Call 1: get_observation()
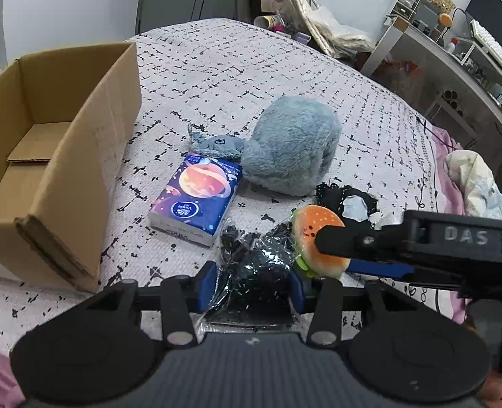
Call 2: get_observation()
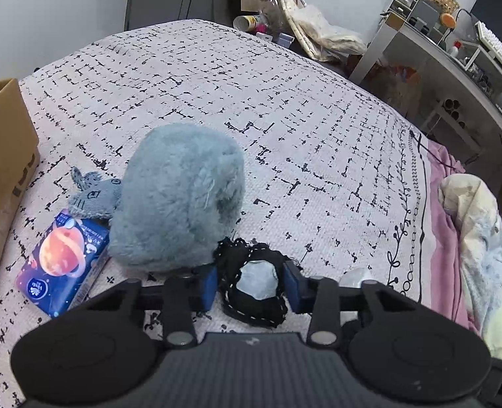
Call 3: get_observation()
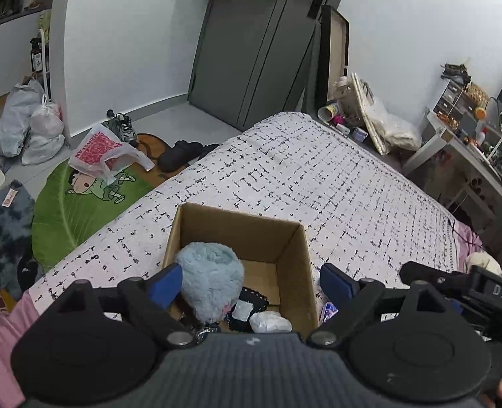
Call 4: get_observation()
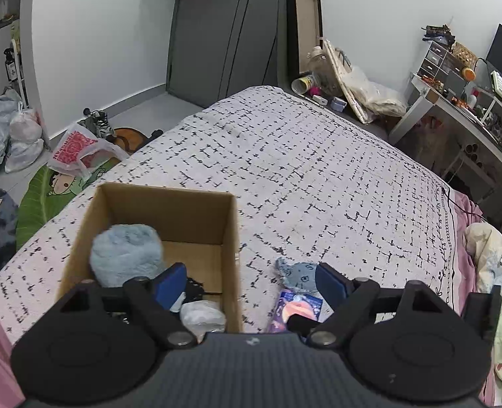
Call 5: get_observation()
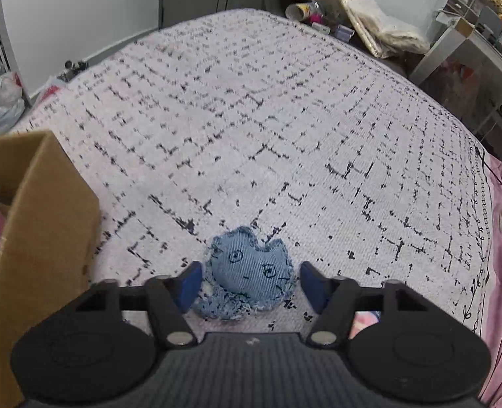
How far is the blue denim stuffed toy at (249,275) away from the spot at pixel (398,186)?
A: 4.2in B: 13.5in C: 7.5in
C: 7.5in
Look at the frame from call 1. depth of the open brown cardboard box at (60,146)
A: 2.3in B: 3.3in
B: 3.3in
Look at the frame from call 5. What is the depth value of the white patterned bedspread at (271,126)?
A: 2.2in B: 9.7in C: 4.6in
B: 9.7in
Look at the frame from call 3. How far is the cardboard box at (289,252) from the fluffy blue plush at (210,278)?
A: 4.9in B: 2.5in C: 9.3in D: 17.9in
A: 4.9in
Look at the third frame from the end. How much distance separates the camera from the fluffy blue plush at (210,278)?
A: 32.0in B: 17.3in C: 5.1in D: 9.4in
D: 9.4in
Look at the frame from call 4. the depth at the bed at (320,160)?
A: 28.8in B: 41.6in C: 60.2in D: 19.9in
D: 19.9in
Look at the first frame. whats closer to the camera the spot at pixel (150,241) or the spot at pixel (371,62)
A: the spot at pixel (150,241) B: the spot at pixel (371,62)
A: the spot at pixel (150,241)
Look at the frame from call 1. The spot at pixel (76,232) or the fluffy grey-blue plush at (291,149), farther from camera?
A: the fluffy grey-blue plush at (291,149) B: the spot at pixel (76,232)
A: the fluffy grey-blue plush at (291,149)
